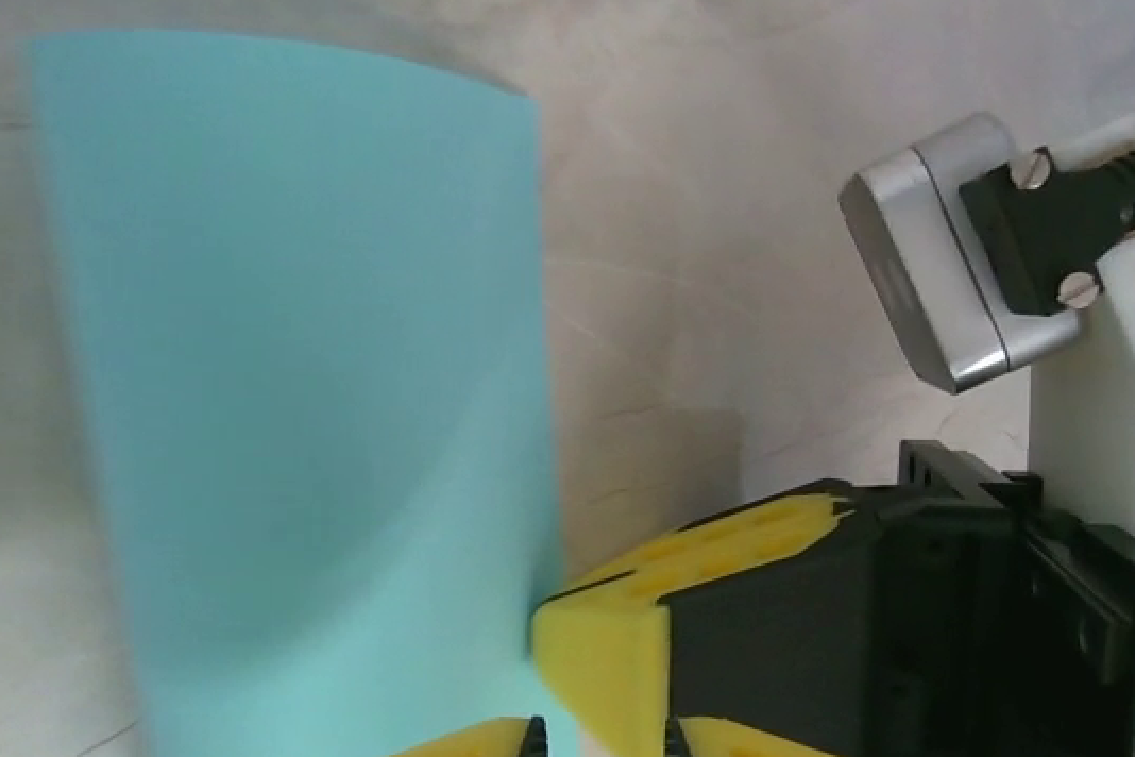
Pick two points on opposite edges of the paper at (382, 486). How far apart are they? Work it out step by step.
Physical size ≈ 7.8 cm
Endpoints: (105, 506), (553, 474)
Size in the image = √((553 − 105)² + (506 − 474)²) = 449 px
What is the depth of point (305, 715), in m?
0.144
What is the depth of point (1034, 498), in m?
0.151
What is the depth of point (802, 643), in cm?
13.7
